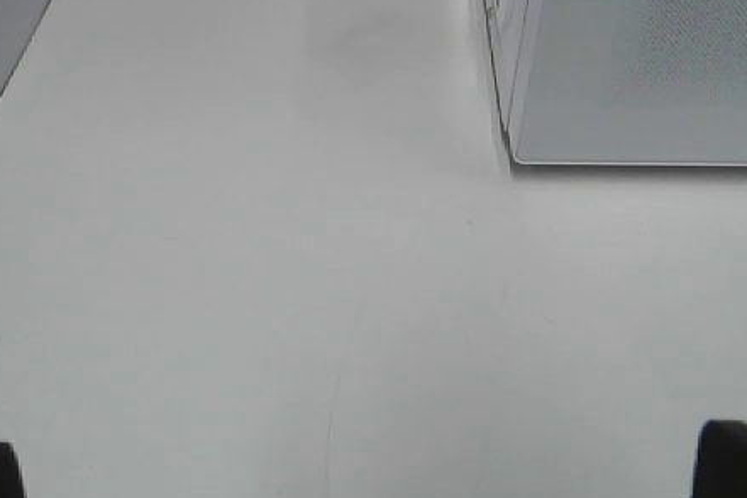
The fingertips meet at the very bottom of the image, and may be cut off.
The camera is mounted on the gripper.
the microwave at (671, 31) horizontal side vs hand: Right.
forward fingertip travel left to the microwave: 36 cm.
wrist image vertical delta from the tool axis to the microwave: Up 3 cm.
